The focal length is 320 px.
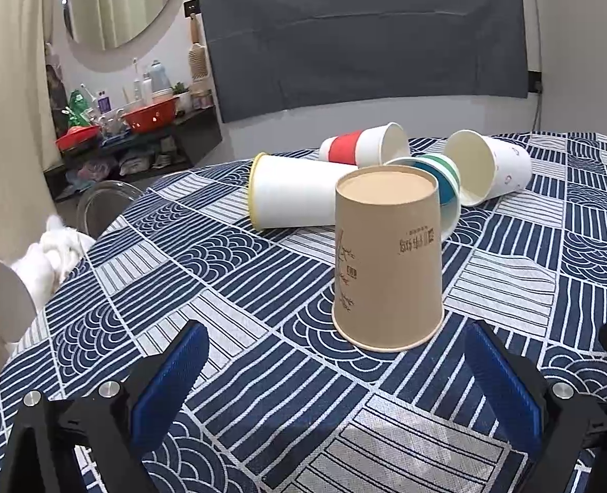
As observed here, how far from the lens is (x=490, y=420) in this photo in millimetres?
113

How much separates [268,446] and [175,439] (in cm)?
5.1

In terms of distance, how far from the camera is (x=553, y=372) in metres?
0.120

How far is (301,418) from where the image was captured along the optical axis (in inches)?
5.44

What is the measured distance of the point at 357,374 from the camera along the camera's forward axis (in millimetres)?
155

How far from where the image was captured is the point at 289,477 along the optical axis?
4.42 inches

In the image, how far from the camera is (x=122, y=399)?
0.220 ft

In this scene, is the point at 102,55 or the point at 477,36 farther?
the point at 102,55

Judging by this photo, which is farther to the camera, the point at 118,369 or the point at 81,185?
the point at 81,185

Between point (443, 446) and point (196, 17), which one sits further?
point (196, 17)

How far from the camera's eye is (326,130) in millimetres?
1041

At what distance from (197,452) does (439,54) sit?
45.60 inches

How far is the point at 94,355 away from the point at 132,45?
116.1 centimetres

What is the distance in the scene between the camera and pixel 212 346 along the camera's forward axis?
0.187 metres

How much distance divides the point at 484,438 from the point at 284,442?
0.302ft

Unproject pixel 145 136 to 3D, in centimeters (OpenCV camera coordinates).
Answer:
(-44.4, -29.7, 76.2)

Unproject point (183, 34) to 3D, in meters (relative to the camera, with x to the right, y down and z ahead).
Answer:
(-0.439, -0.724, 0.861)
